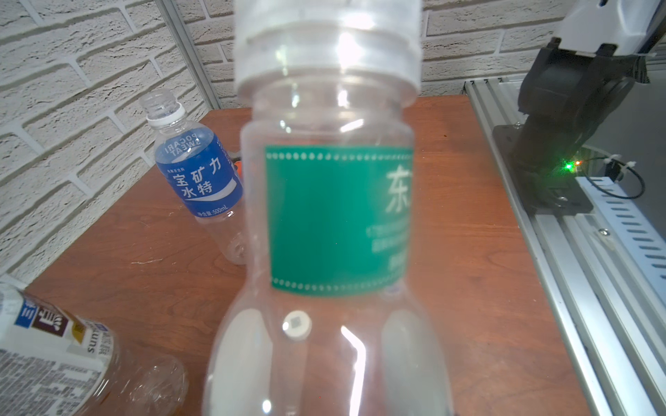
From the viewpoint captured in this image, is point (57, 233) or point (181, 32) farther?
point (181, 32)

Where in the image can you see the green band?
[339, 215]

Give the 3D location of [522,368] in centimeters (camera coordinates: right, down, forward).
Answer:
(17.6, 13.0, 21.0)

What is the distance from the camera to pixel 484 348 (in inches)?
8.83

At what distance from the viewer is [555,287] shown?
24.8 cm

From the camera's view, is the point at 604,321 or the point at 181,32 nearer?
the point at 604,321

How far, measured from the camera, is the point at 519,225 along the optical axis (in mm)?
303

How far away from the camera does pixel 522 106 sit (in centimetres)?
30.4

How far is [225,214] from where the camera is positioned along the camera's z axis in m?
0.259

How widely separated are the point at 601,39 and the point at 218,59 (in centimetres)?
75.7

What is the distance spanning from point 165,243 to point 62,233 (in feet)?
0.762

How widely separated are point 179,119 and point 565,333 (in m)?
0.406

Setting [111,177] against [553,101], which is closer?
[553,101]

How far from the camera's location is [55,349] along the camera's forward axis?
134 millimetres

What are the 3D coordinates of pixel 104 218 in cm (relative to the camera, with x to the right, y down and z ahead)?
(-43.5, 0.6, 45.5)

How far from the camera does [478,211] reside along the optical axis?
0.325 meters

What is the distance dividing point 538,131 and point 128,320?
588mm

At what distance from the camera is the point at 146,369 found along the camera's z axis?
0.260 m
